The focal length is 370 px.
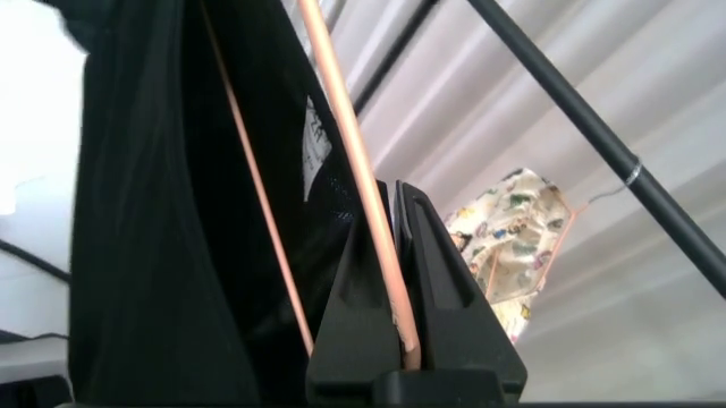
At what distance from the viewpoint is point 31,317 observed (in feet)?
3.037

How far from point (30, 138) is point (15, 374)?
31.49 inches

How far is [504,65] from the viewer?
1.023 metres

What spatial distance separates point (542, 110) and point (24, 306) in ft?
4.768

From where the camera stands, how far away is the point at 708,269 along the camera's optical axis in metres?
0.356

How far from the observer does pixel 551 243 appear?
18.73 inches

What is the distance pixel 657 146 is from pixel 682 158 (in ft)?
0.155

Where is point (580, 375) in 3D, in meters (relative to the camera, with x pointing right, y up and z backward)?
(0.562, -0.448, -0.923)

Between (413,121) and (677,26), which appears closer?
(677,26)

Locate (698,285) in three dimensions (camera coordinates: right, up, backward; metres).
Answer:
(0.687, -0.171, -0.732)

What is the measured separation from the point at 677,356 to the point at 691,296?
13.8 cm

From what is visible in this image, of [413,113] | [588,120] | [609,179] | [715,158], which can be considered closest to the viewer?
[588,120]

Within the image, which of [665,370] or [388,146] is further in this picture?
[388,146]

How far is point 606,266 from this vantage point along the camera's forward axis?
870 millimetres

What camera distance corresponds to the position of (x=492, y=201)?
62.8 centimetres

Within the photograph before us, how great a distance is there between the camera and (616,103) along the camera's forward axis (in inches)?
30.38

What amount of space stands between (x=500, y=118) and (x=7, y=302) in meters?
1.412

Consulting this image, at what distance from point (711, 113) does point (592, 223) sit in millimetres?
330

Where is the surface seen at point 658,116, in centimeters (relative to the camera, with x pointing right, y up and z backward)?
(59.2, 17.0, -71.7)

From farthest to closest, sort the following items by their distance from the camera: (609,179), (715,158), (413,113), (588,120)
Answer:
1. (413,113)
2. (609,179)
3. (715,158)
4. (588,120)

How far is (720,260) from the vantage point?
1.159ft

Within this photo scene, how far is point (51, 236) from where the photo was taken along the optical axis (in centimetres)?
104.0

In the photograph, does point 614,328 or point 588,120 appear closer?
point 588,120
